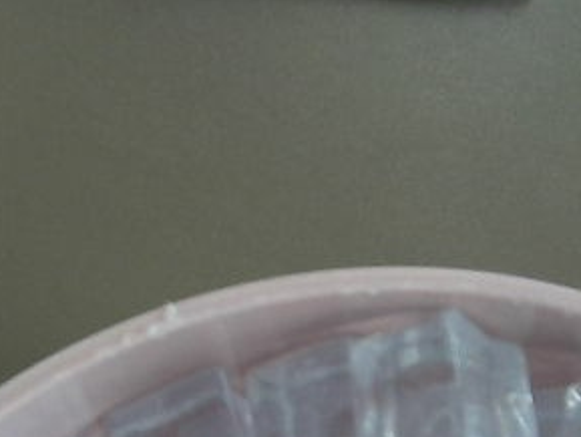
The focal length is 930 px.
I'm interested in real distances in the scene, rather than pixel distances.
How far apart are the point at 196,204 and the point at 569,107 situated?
102mm

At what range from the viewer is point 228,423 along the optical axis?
15.0 cm

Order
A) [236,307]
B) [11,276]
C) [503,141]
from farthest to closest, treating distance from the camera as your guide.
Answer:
[503,141] > [11,276] > [236,307]

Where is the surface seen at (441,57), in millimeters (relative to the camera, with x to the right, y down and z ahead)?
(39, -42, 250)

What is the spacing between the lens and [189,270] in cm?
22.9

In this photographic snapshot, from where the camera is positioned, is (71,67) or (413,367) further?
(71,67)

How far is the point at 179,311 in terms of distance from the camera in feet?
0.42

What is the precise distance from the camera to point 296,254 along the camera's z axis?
234 millimetres

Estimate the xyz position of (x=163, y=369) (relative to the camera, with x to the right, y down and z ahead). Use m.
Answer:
(-0.020, 0.023, 0.142)

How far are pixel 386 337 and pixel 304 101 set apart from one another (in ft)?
0.37

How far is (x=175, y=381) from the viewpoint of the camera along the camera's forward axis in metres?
0.15

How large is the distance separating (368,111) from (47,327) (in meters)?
0.10

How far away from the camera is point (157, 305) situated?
0.23m

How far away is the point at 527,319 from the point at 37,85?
146 millimetres

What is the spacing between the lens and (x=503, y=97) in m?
0.25

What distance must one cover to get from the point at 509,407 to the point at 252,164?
0.11 m

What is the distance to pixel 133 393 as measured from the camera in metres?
0.15

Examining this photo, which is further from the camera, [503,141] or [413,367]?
[503,141]

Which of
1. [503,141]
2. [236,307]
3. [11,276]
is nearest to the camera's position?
[236,307]

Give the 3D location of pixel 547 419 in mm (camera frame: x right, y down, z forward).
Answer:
(41, 32, 147)

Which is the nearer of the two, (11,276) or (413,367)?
(413,367)

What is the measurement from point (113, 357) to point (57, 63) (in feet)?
0.42

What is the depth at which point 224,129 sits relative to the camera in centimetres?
23.8
